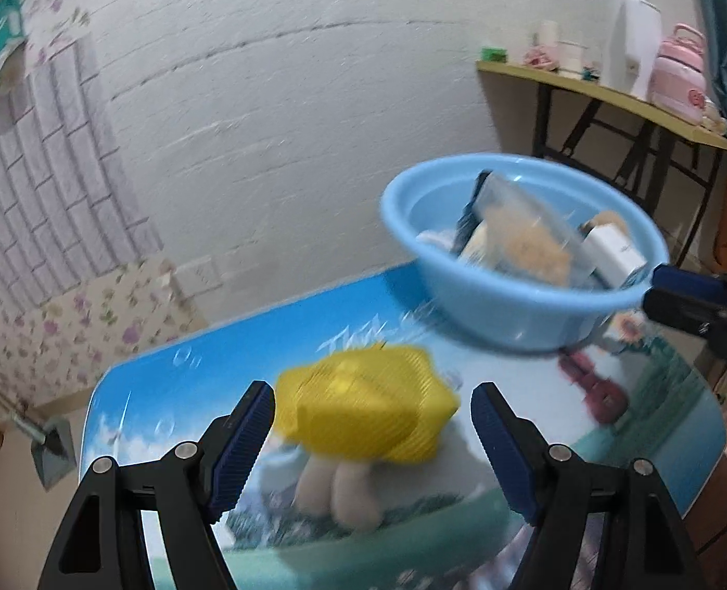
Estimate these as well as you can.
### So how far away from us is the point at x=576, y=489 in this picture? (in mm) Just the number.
52

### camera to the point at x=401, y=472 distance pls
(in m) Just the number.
0.181

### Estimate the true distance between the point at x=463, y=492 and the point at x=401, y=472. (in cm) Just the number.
4.2

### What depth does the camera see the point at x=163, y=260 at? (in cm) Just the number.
70.2

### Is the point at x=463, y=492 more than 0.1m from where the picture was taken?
yes

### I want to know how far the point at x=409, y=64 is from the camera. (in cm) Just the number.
61.0

